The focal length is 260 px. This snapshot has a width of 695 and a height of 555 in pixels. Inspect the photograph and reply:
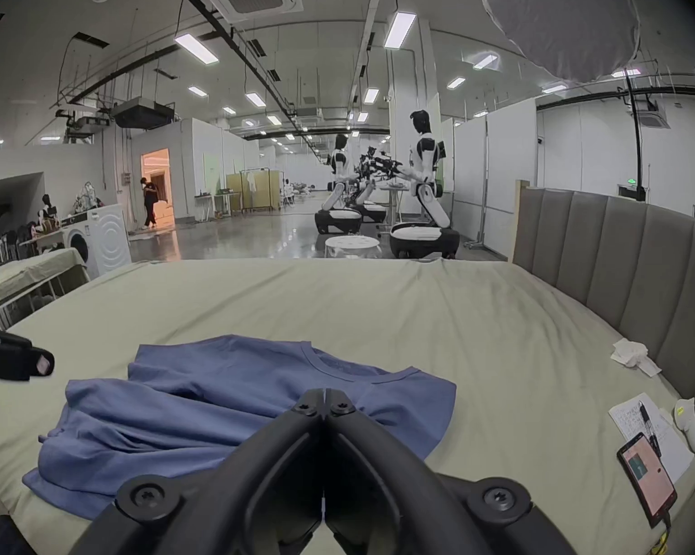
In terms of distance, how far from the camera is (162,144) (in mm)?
5430

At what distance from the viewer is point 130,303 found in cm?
61.7

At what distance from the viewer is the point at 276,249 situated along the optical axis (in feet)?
10.86

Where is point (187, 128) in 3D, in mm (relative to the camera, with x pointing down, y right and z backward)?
(-4172, -4294, -5359)

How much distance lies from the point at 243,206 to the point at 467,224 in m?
6.32

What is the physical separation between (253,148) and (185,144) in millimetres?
2213

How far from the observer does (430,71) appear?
4.57 metres

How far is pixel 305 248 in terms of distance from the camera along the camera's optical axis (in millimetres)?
3339

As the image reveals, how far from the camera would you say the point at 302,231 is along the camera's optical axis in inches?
177.25

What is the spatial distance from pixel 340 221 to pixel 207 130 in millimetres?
5834

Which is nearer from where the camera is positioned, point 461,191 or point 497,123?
point 497,123

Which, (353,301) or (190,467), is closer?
(190,467)

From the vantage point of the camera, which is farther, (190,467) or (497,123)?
(497,123)

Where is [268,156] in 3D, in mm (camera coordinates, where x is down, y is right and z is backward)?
(-3835, -2425, -7217)

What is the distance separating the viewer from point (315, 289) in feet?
2.44

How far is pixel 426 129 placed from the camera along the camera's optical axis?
2227 mm

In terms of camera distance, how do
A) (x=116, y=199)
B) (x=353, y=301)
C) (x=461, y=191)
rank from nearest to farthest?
1. (x=353, y=301)
2. (x=461, y=191)
3. (x=116, y=199)

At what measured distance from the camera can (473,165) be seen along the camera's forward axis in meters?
3.16

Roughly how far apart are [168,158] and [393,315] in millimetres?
7960

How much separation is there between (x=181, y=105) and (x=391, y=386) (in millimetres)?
9704

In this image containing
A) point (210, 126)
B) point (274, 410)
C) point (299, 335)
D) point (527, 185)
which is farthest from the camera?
point (210, 126)

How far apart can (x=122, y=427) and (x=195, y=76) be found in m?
9.25

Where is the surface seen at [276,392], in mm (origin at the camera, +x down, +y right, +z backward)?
(166, -101, -336)
